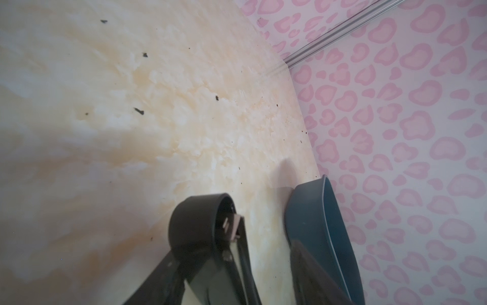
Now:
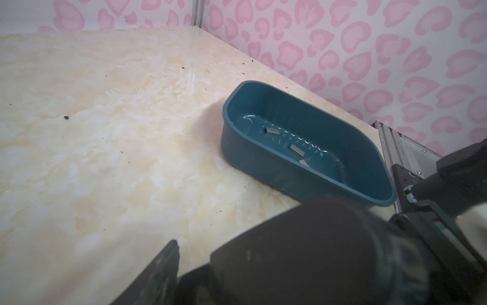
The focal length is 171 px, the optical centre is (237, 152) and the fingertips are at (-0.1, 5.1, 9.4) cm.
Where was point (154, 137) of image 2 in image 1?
[256, 167]
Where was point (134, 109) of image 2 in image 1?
[250, 126]
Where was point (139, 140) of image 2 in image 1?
[248, 163]
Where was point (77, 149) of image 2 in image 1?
[218, 141]
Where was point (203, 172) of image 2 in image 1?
[272, 227]
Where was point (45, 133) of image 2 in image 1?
[203, 104]
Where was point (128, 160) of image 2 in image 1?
[241, 180]
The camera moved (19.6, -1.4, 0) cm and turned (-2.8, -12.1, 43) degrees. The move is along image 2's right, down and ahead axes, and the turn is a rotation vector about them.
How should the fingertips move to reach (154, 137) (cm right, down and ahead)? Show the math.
Same point in image 1: (256, 167)
Lens distortion: small
Corrected for the turn = (256, 167) rotated by (2.8, 12.1, -43) degrees = (293, 129)
Shift in x = 293 - 154 = 139 px
Pixels from centre = 293 - 237 = 56 px
Depth = (focal length · move right - pixels from centre · move ahead) / shift = (171 · 19.6 - 56 · 0) / 139 = (3351.6 - 0) / 139 = 3351.6 / 139 = 24.1 cm
Right of the camera = (x - centre x) · depth / focal length = (154 - 237) · 24.1 / 171 = -11.7 cm
Down from the camera = (y - centre y) · depth / focal length = (137 - 152) · 24.1 / 171 = -2.1 cm
From the fingertips = (right, down, depth) - fingertips = (-11.7, -2.1, 24.1) - (-0.1, 5.1, 9.4) = (-11.6, -7.2, 14.7) cm
Would the fingertips close on that exact spot? no
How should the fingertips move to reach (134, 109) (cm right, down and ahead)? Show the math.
Same point in image 1: (250, 126)
Lens distortion: small
Corrected for the turn = (250, 126) rotated by (2.8, 12.1, -43) degrees = (259, 102)
Shift in x = 259 - 134 = 125 px
Pixels from centre = 259 - 237 = 22 px
Depth = (focal length · move right - pixels from centre · move ahead) / shift = (171 · 19.6 - 22 · 0) / 125 = (3351.6 - 0) / 125 = 3351.6 / 125 = 26.8 cm
Right of the camera ≈ -16.1 cm
Down from the camera ≈ -6.3 cm
From the fingertips = (right, down, depth) - fingertips = (-16.1, -6.3, 26.8) - (-0.1, 5.1, 9.4) = (-16.0, -11.4, 17.4) cm
Would the fingertips close on that exact spot? no
